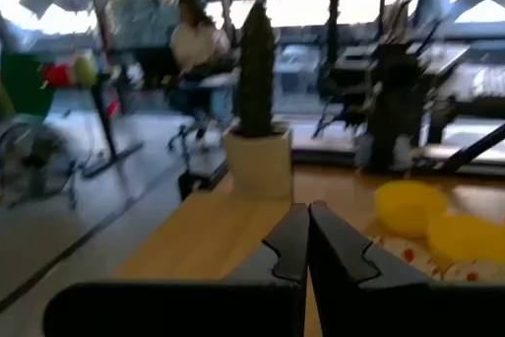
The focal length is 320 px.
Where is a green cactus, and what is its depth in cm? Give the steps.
Location: (257, 40)
Edges: (241, 69), (272, 70)
Size in pixels = √((272 - 241)² + (70 - 69)²) = 31 px
True size ≈ 5.3 cm
Distance = focal length · true size / size in pixels = 320 · 5.3 / 31 = 54.7 cm
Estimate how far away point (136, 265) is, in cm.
43.5
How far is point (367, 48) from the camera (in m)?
1.279
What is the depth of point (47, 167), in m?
2.252
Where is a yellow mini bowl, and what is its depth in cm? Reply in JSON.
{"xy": [467, 238], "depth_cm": 47.3}
